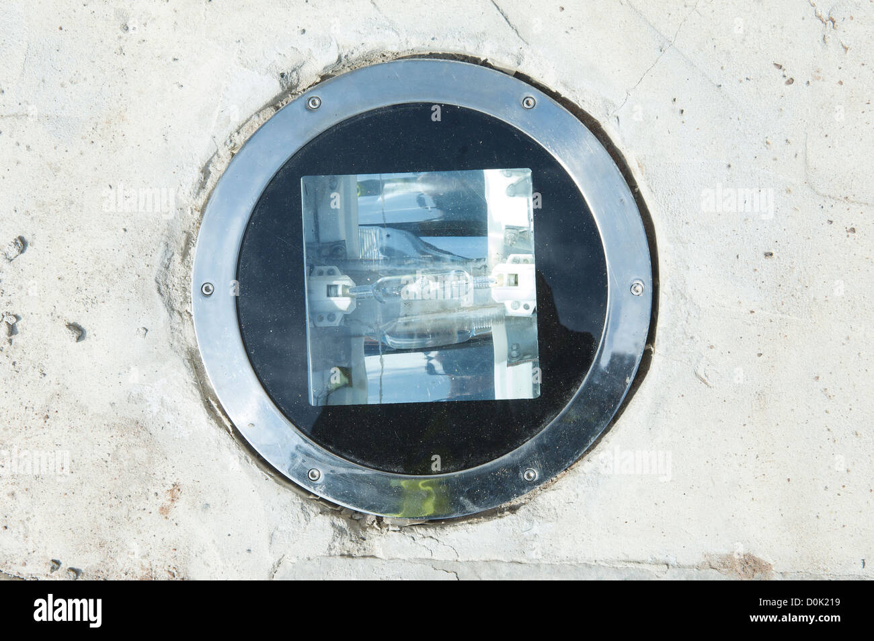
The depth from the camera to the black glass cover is 382 mm.
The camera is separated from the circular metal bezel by 379 mm.
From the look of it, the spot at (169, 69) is 380 mm from the camera.
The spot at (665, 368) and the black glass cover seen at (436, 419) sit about 146 mm from each other.
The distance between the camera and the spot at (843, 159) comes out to 378 mm.
